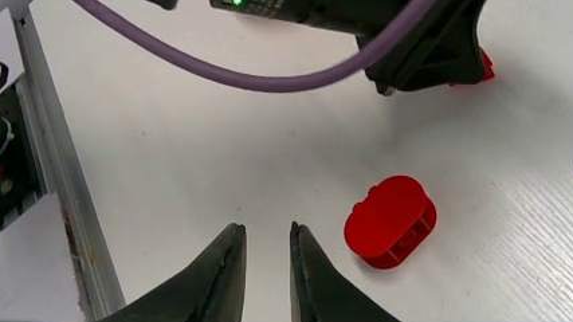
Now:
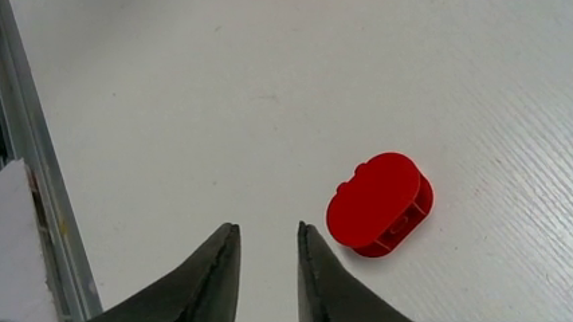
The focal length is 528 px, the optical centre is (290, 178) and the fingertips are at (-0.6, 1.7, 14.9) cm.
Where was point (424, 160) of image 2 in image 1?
[428, 182]
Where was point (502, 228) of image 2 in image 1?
[497, 239]
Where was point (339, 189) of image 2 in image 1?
[354, 208]
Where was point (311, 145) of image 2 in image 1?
[328, 173]
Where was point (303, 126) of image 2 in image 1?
[320, 157]
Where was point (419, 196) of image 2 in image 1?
[424, 213]
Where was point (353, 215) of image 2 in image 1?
[367, 230]
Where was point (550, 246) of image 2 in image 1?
[539, 253]
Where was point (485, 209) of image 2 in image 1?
[482, 224]
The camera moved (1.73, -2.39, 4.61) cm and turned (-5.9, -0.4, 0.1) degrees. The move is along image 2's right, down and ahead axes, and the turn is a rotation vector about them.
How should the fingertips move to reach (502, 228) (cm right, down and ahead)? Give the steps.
In image 1: (497, 239)
Lens distortion: small
Without the rotation = (497, 239) rotated by (5.9, 0.4, -0.1) degrees = (500, 184)
Parallax in y = 184 - 228 = -44 px
Pixels from centre = 184 - 178 = 6 px
Depth = (focal length · move down - pixels from centre · move ahead) / parallax = (528 · (-2.39) - 6 · 4.61) / (-44) = (-1261.92 - 27.66) / (-44) = -1289.58 / (-44) = 29.3 cm
Right of the camera = (x - centre x) · depth / focal length = (502 - 290) · 29.3 / 528 = 11.8 cm
Down from the camera = (y - centre y) · depth / focal length = (228 - 178) · 29.3 / 528 = 2.8 cm
From the fingertips = (right, down, depth) - fingertips = (11.8, 2.8, 29.3) - (-0.6, 1.7, 14.9) = (12.4, 1.1, 14.4) cm
Between the fingers? no
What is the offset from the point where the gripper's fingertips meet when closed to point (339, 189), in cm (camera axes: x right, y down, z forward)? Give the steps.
In image 1: (354, 208)
Lens distortion: small
Without the rotation = (354, 208) rotated by (5.9, 0.4, -0.1) degrees = (358, 153)
Parallax in y = 153 - 189 = -36 px
Pixels from centre = 153 - 178 = -25 px
Depth = (focal length · move down - pixels from centre · move ahead) / parallax = (528 · (-2.39) - (-25) · 4.61) / (-36) = (-1261.92 - (-115.25)) / (-36) = -1146.67 / (-36) = 31.9 cm
Right of the camera = (x - centre x) · depth / focal length = (339 - 290) · 31.9 / 528 = 3.0 cm
Down from the camera = (y - centre y) · depth / focal length = (189 - 178) · 31.9 / 528 = 0.7 cm
From the fingertips = (right, down, depth) - fingertips = (3.0, 0.7, 31.9) - (-0.6, 1.7, 14.9) = (3.6, -1.0, 17.0) cm
Between the fingers? no
